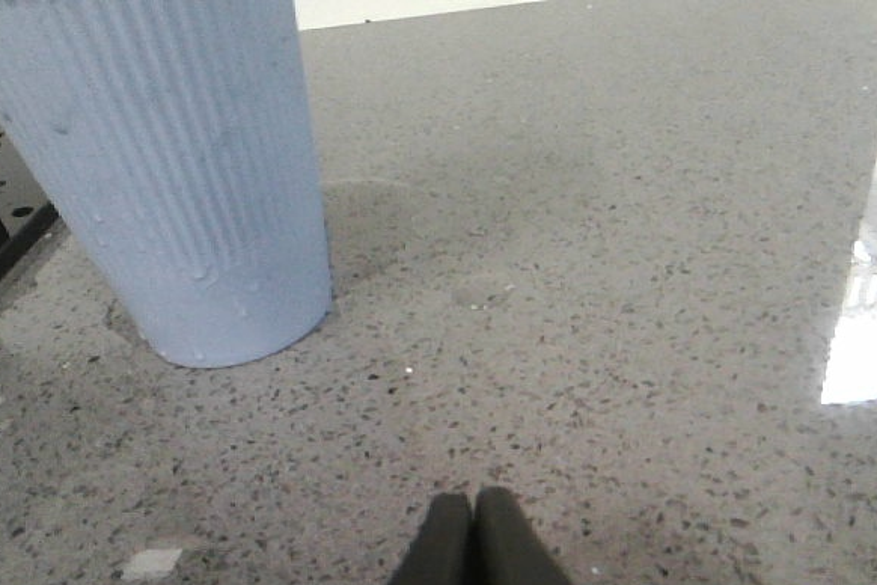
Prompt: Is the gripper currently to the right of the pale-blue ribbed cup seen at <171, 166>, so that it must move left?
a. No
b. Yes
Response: b.

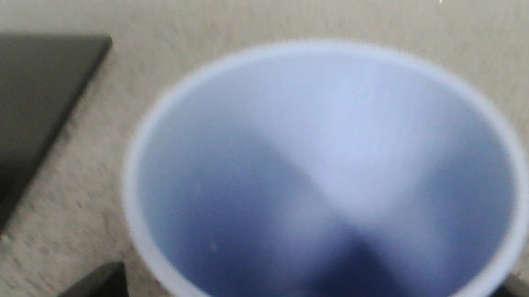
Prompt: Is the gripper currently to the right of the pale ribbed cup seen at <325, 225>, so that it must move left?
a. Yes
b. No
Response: b.

